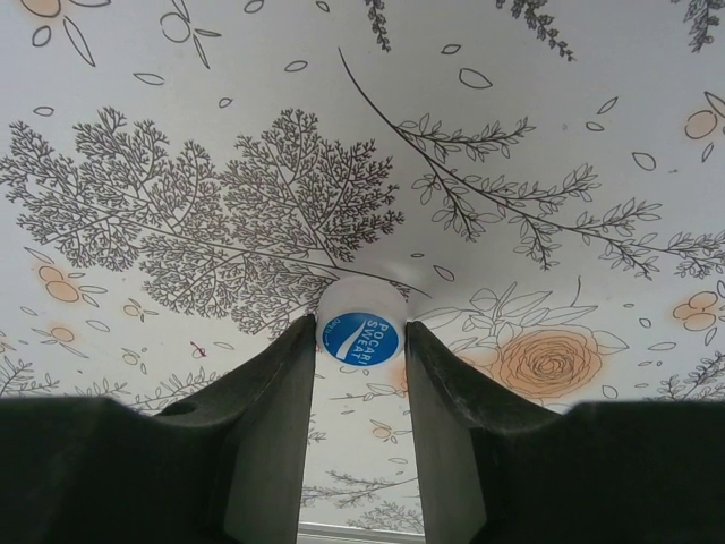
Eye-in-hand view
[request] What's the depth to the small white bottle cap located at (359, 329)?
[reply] The depth is 13.9 cm.
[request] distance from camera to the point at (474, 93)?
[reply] Close to 11.0 cm.
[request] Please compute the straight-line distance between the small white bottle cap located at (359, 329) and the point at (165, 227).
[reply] They're about 6.9 cm apart.
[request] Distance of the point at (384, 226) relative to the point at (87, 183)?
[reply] It's about 9.0 cm.
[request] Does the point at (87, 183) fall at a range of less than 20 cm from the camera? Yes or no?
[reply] Yes
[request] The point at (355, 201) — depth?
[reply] It's roughly 13.0 cm from the lens.
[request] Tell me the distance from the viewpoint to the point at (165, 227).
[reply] It's about 14.0 cm away.
